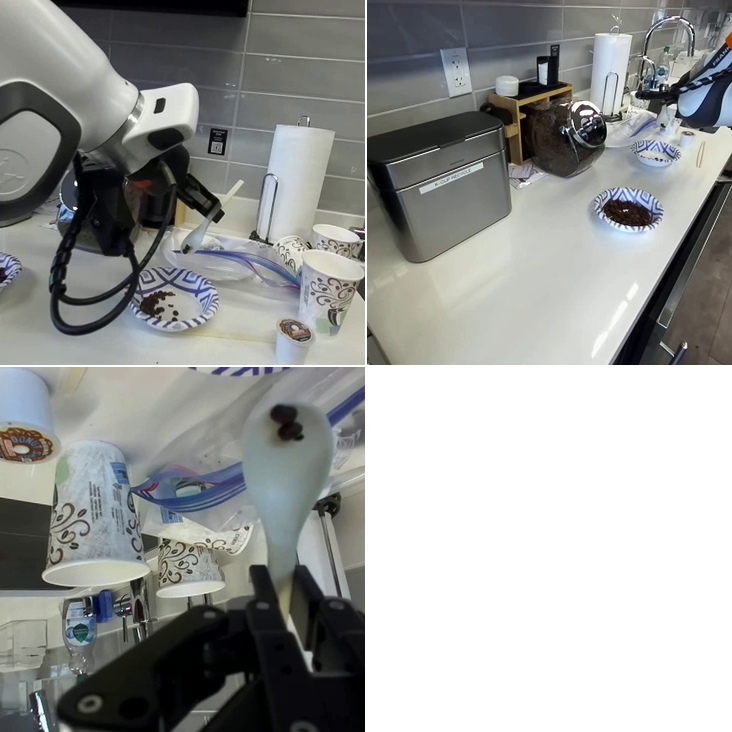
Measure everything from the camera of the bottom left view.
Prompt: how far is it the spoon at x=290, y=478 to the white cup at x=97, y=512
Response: 19.4 centimetres

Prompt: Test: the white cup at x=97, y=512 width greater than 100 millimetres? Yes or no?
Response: No

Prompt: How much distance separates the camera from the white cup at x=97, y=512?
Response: 30.0 centimetres

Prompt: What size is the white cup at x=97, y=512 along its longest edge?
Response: 12.6 centimetres

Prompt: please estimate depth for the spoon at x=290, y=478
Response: 15.0 centimetres

